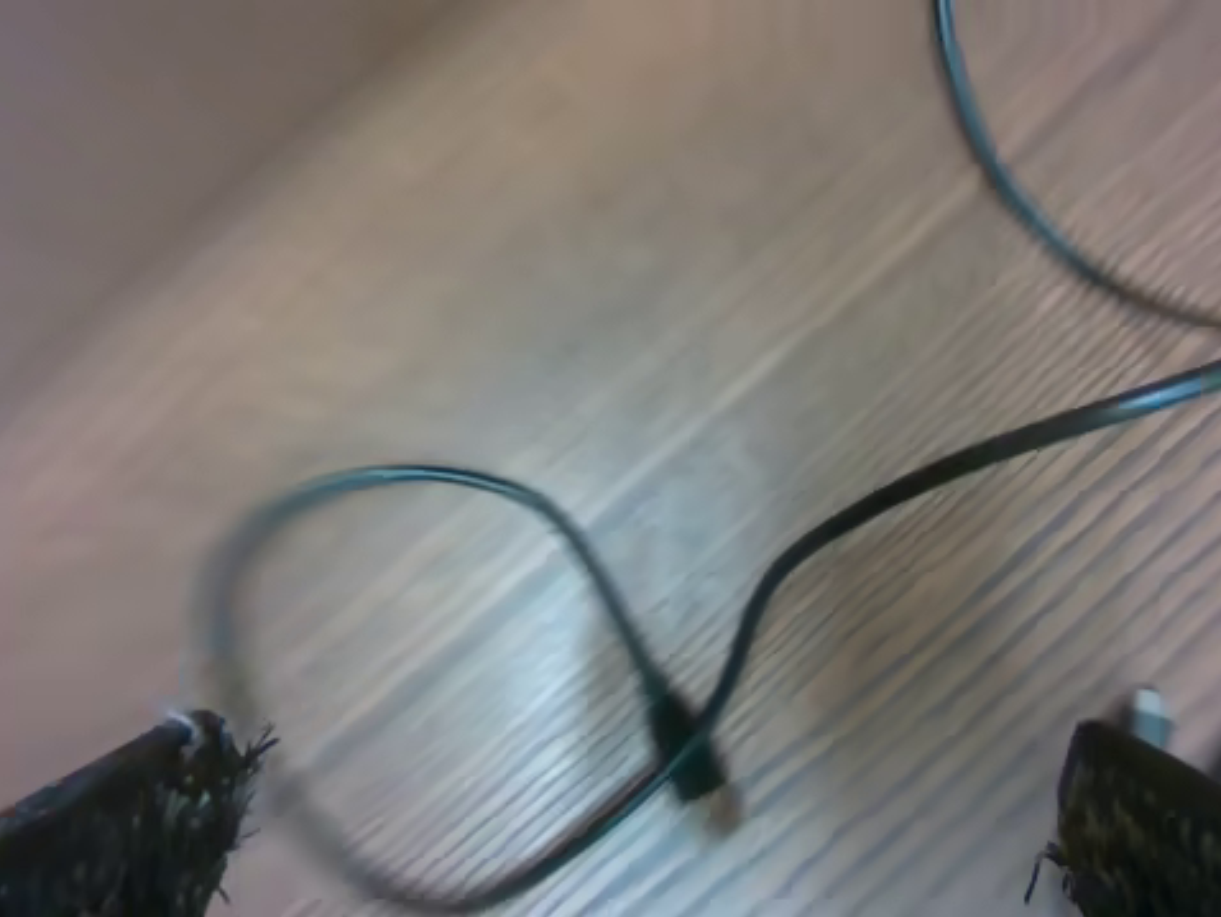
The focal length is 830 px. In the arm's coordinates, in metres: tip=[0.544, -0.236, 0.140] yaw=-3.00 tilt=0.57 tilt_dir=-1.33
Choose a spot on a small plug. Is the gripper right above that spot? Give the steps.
Small plug: pixel (688, 752)
Going straight down, the gripper lands at: (697, 649)
Error right in the picture ≈ -0.003 m
Error up in the picture ≈ -0.028 m
Picture right, in the arm's axes = (cos(yaw), sin(yaw)) = (cos(-3.00), sin(-3.00)) = (-0.990, -0.141)
Picture up, in the arm's axes = (-sin(yaw), cos(yaw)) = (0.141, -0.990)
Move = error right × picture right + error up × picture up = -0.003 × (-0.990, -0.141) + (-0.028) × (0.141, -0.990) = (-0.001, 0.028) m
Target = tip + move = (0.544, -0.236) + (-0.001, 0.028) = (0.543, -0.208) m
Length of the move = √((-0.001)² + 0.028²) = 0.028 m
Lined up (within 0.02 m)? 0.028 ≥ 0.02, so no
